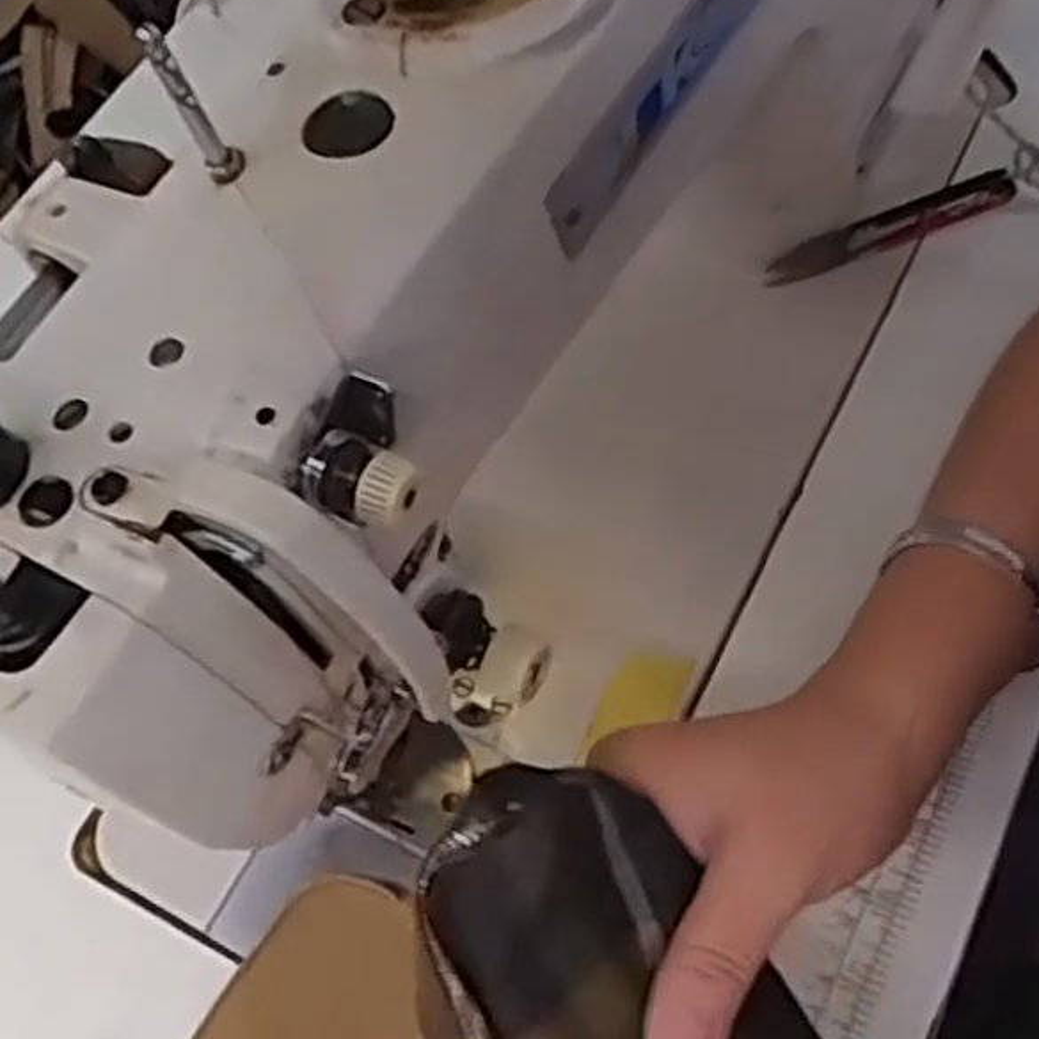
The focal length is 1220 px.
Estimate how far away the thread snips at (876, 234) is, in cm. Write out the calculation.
Opposite edges: (765, 276), (1015, 181)
Physical span ~ 11.5 cm
Apparent span = sqrt((1015 - 765)**2 + (276 - 181)**2) = 267 px
Distance from the camera = focal length * physical span / apparent span = 1220 * 11.5 / 267 = 52.5 cm
